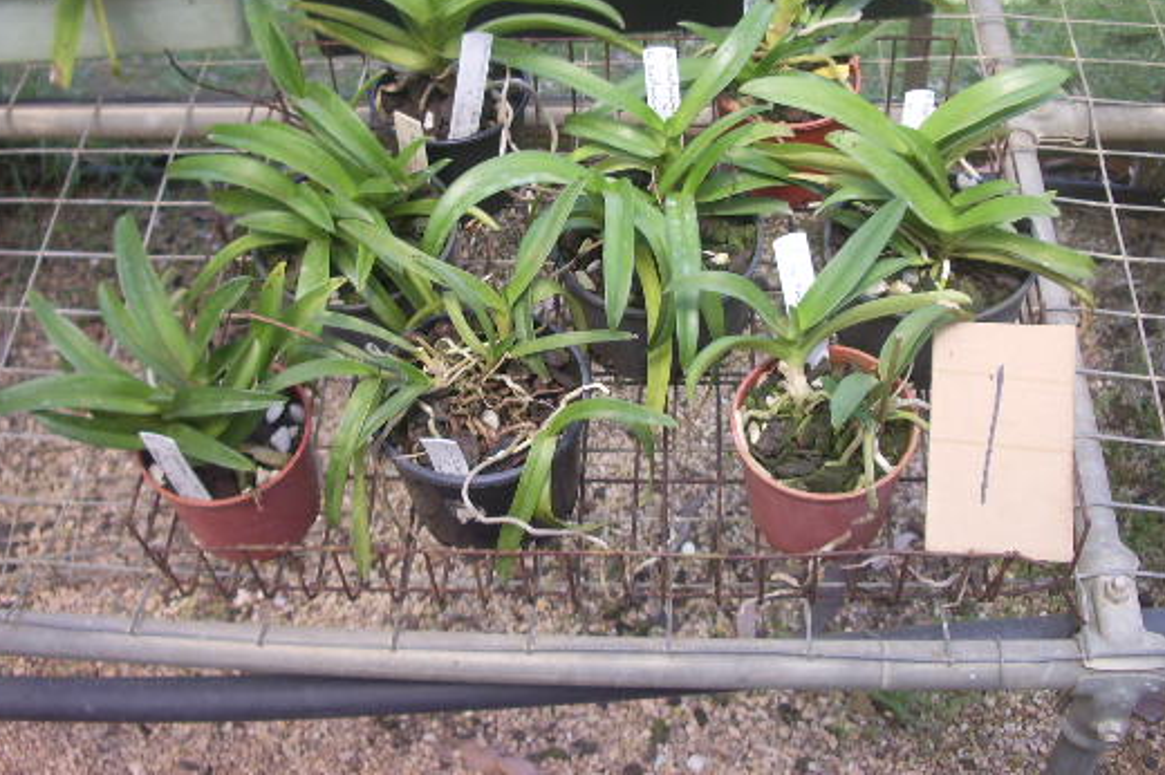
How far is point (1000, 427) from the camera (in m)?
0.791
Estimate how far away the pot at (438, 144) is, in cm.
102.7
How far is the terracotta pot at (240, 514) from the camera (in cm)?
85.1
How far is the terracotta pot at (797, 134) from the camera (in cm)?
101.6
